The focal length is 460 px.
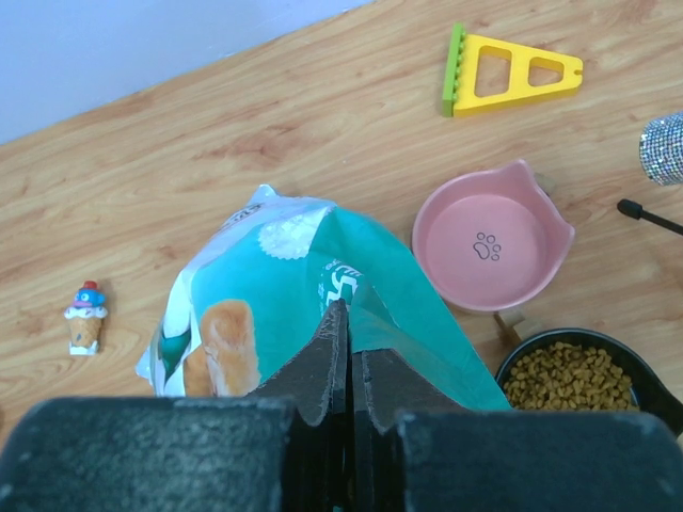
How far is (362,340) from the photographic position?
0.356 feet

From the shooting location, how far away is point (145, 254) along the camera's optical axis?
53.3 cm

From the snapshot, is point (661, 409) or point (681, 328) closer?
point (661, 409)

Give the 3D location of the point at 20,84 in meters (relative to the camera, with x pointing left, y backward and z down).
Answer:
(0.388, -0.565, -0.207)

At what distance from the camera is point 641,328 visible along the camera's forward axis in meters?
0.39

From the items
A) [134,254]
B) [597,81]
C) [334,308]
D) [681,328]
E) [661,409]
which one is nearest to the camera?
[334,308]

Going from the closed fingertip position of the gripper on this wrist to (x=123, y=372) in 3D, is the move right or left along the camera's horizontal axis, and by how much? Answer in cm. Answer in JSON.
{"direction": "left", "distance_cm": 23.6}

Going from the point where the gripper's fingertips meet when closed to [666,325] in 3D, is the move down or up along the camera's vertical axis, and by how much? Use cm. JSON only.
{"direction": "down", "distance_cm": 4.1}

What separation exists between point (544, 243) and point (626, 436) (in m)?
0.40

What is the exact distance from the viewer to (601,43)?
0.48 m

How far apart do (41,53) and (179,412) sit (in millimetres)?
648

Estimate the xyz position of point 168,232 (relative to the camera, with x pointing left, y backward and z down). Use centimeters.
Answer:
(19.9, -53.6, -2.8)

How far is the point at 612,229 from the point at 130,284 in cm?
50.4

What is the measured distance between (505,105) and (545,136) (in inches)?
2.08

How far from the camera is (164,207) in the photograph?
21.52 inches

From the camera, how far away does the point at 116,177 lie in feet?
1.90

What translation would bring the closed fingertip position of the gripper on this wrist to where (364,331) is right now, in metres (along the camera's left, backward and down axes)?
(-0.003, 0.033, 0.000)

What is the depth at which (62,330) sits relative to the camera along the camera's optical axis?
1.740 ft

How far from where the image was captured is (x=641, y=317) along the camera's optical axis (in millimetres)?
391

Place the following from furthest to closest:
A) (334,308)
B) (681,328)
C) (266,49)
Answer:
(266,49) → (681,328) → (334,308)

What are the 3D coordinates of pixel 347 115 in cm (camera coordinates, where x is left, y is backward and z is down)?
(-0.7, -52.5, -15.9)

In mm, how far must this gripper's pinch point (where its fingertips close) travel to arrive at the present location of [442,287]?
278

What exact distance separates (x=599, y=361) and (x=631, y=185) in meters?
0.18

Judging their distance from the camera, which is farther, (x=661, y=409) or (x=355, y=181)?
(x=355, y=181)

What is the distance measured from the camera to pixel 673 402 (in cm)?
31.3

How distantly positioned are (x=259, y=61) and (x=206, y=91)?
7.7cm

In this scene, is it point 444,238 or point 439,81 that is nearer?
point 444,238
